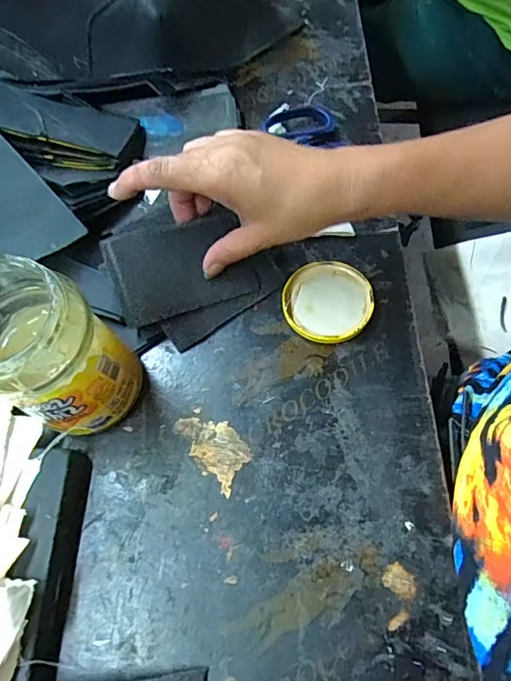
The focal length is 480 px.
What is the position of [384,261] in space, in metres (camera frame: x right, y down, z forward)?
(0.113, -0.068, 0.408)

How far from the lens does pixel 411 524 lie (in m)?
0.318

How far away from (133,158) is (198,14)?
0.492ft

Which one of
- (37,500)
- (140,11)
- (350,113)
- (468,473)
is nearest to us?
(468,473)

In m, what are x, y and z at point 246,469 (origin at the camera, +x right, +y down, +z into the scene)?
(-0.004, 0.093, 0.349)

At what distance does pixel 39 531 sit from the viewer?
329 mm

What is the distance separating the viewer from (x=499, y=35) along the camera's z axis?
662mm

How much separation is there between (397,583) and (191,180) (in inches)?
11.66

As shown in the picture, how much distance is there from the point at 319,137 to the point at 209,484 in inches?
12.99

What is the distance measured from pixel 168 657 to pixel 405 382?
24.3 cm

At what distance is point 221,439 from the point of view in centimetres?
36.0

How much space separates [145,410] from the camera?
37.9 cm

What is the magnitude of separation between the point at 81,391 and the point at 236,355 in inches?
4.68

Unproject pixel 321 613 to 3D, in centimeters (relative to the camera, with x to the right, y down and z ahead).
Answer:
(4.4, 17.6, 30.4)

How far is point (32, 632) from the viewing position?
0.304m

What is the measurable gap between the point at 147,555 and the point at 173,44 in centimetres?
43.0

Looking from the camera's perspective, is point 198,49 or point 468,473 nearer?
point 468,473

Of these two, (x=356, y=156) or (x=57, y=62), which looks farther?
(x=57, y=62)

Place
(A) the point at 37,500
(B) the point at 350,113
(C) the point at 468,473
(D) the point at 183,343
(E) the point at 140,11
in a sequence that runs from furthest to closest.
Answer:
(B) the point at 350,113 > (E) the point at 140,11 > (D) the point at 183,343 > (A) the point at 37,500 > (C) the point at 468,473

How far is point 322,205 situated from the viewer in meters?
0.325

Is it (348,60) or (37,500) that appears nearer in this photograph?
(37,500)

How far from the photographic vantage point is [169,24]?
44.7cm

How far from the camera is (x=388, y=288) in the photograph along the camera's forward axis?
39.5cm
